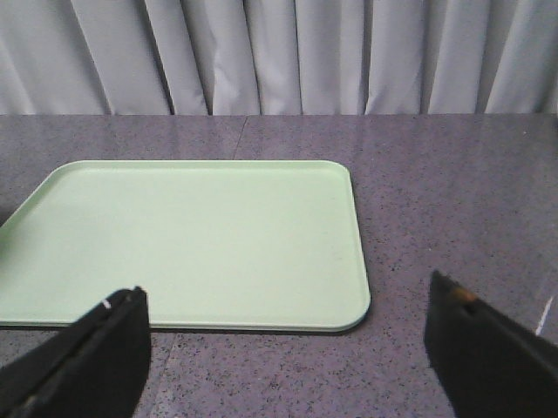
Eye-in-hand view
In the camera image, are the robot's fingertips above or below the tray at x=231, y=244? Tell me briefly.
In the camera image, the robot's fingertips are below the tray at x=231, y=244.
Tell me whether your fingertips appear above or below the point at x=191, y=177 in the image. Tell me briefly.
In the image, the fingertips are below the point at x=191, y=177.
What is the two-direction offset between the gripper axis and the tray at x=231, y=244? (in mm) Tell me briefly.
It's 51 mm to the left and 126 mm down.
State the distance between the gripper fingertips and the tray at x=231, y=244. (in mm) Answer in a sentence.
The Euclidean distance from the gripper fingertips to the tray is 326 mm.
